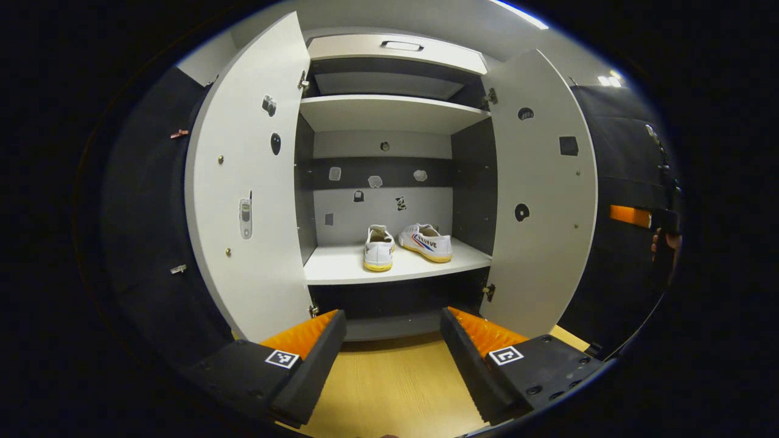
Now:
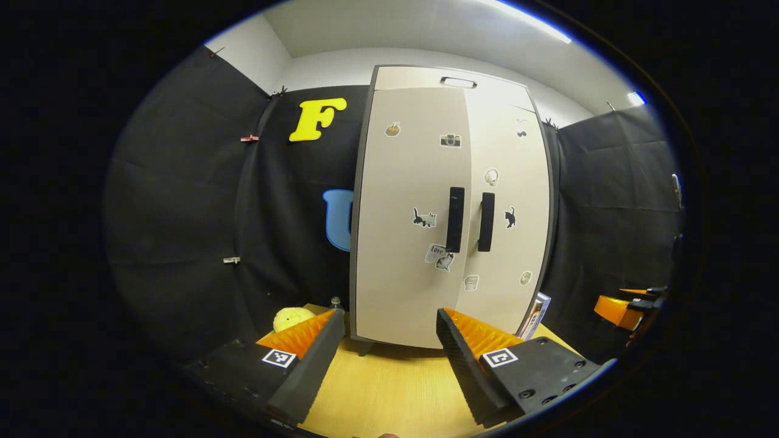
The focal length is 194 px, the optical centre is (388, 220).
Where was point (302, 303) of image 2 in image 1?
hidden
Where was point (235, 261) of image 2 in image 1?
[182, 270]
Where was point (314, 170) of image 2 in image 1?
hidden
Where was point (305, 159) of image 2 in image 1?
hidden
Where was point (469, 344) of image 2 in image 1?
on the gripper
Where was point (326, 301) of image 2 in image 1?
hidden
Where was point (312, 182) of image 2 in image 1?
hidden
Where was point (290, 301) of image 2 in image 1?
hidden
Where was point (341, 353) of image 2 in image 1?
hidden
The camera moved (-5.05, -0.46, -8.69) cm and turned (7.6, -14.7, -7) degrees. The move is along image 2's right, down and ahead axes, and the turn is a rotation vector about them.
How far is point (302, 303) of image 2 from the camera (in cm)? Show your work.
Same point in image 1: hidden, so can't triangulate
Depth by eye ≈ 84.4 cm
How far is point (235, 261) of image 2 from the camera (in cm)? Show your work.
Same point in image 1: (182, 270)
Lens distortion: too large to triangulate
Depth by eye ≈ 73.1 cm
